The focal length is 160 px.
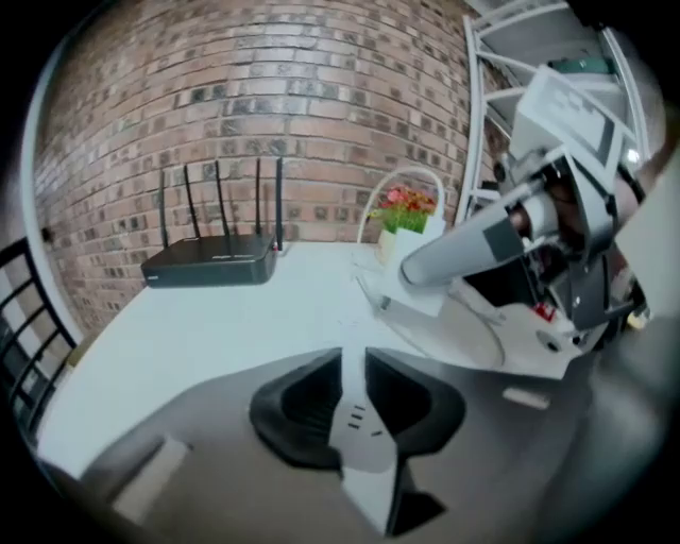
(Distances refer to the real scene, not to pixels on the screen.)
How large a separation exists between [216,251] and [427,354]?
14.26 inches

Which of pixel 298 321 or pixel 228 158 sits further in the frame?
pixel 228 158

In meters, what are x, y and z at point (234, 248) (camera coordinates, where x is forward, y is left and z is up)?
(0.261, 0.206, 0.041)

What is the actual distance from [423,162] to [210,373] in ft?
2.301

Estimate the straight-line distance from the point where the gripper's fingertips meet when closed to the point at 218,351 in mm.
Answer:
145

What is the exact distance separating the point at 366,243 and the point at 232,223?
0.422 meters

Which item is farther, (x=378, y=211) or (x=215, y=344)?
(x=378, y=211)

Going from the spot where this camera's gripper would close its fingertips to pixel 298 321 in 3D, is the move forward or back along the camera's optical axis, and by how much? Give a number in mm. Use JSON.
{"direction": "forward", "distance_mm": 81}

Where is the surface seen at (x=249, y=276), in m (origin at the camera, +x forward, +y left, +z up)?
(0.233, 0.153, -0.011)

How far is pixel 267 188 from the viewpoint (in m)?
0.385

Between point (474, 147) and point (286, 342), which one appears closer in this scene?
point (286, 342)

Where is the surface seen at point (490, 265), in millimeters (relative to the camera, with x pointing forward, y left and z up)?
(72, -82, 3)

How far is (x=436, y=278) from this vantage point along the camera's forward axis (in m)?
0.096

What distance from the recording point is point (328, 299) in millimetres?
241

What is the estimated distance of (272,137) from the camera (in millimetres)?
328

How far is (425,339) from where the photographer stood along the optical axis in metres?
0.184

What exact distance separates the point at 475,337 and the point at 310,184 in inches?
19.65

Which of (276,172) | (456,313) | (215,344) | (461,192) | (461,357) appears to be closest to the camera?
(215,344)

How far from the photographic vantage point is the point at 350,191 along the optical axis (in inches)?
17.62

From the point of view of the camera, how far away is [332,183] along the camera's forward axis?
424 millimetres

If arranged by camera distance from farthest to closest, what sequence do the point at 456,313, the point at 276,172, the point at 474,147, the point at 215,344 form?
1. the point at 474,147
2. the point at 276,172
3. the point at 456,313
4. the point at 215,344

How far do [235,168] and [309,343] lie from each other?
46.8cm

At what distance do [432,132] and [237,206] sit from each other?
0.676 meters

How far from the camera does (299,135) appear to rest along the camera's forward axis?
0.343m

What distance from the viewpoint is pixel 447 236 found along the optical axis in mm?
84

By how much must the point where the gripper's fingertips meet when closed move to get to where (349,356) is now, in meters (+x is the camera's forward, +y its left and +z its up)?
(0.044, 0.004, -0.037)

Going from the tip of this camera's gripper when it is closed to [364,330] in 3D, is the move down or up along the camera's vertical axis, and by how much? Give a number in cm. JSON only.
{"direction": "down", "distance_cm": 2.3}
